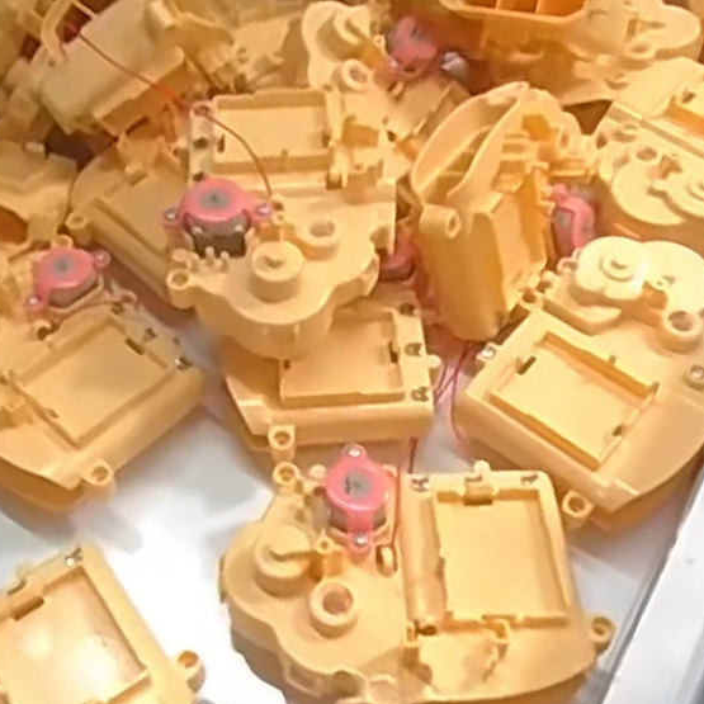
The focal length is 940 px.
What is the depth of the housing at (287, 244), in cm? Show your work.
Edge pixels: (281, 88), (281, 361)
Real size ≈ 9.1 cm
Size in the image = 361 - 88 = 273 px
Depth = focal length * real size / size in the image = 940 * 9.1 / 273 = 31.3 cm
